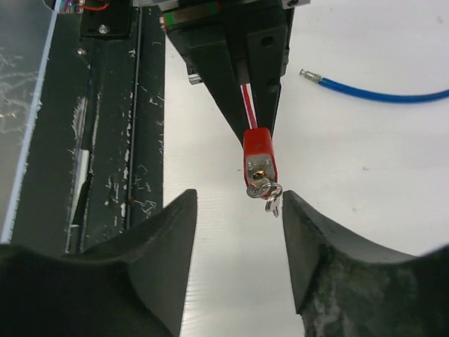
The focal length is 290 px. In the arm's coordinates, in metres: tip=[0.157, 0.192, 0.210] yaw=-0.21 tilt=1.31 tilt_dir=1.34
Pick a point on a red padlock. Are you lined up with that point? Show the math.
Red padlock: at (258, 154)
Spot straight below the gripper: (223, 252)
Gap right in the picture ≈ 0.012 m
Gap up in the picture ≈ 0.027 m
Picture right, in the arm's axes = (cos(yaw), sin(yaw)) = (cos(-0.21), sin(-0.21)) = (0.978, -0.208)
Picture up, in the arm's axes = (-sin(yaw), cos(yaw)) = (0.208, 0.978)
Move = gap right × picture right + gap up × picture up = 0.012 × (0.978, -0.208) + 0.027 × (0.208, 0.978) = (0.017, 0.024) m
Goal = tip + move = (0.157, 0.192) + (0.017, 0.024) = (0.174, 0.216) m
Length of the move = √(0.017² + 0.024²) = 0.029 m
Lined up (within 0.02 m)? 0.029 ≥ 0.02, so no
